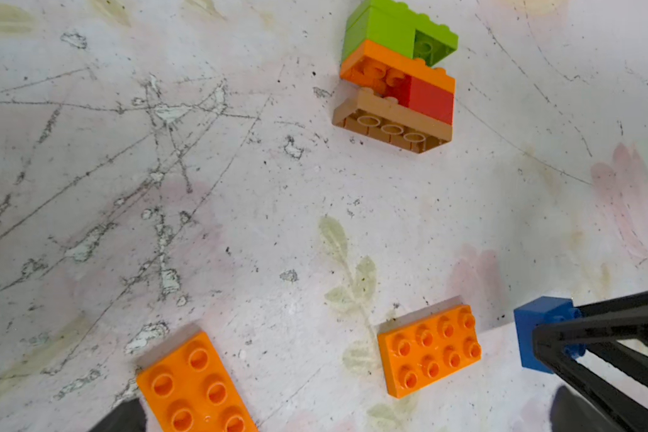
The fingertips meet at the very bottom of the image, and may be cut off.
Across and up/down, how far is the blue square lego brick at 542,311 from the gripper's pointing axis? right: 4.3 in / down: 3.2 in
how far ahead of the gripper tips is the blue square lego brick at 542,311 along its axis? around 4.9 in
